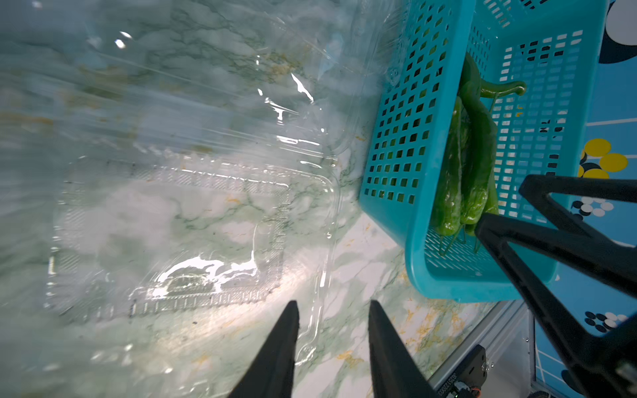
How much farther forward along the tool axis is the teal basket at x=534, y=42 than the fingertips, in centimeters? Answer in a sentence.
Along the gripper's pointing direction, the teal basket at x=534, y=42 lies ahead of the fingertips by 30.2 cm.
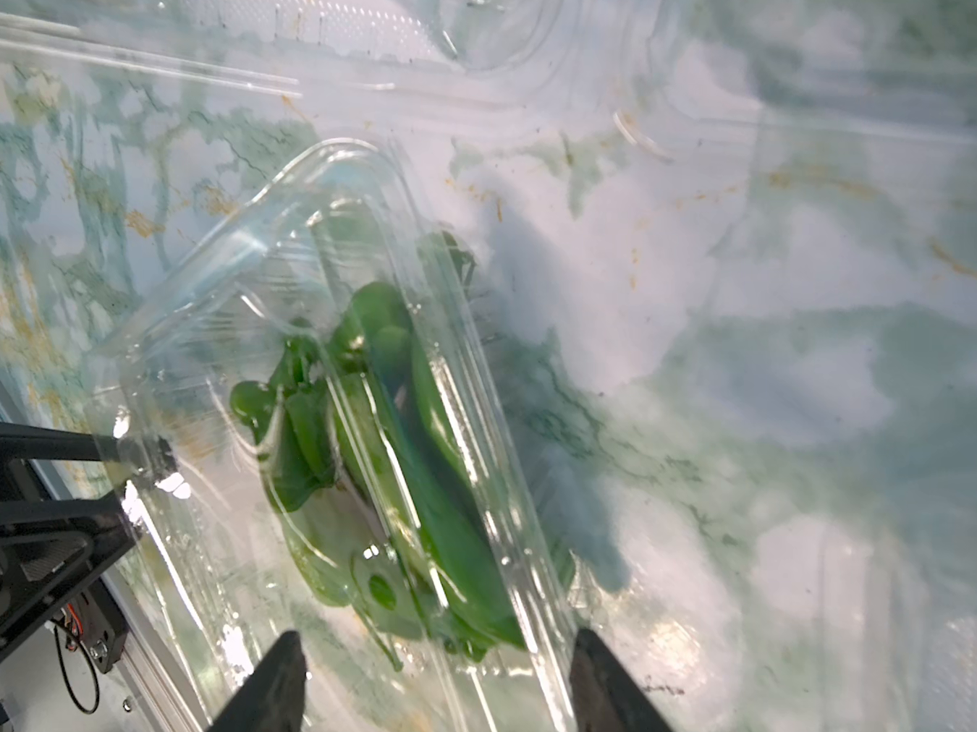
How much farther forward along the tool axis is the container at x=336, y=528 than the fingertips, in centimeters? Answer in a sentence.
Along the gripper's pointing direction, the container at x=336, y=528 lies ahead of the fingertips by 5.2 cm.
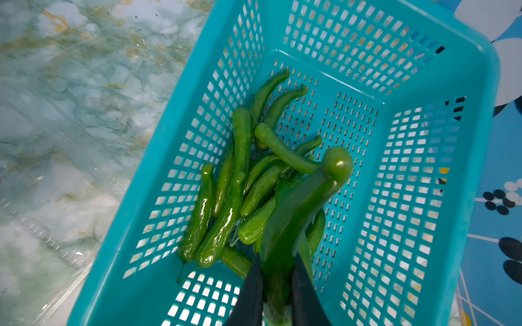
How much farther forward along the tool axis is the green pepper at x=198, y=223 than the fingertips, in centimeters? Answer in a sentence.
Along the gripper's pointing direction, the green pepper at x=198, y=223 lies ahead of the fingertips by 7.7 cm.
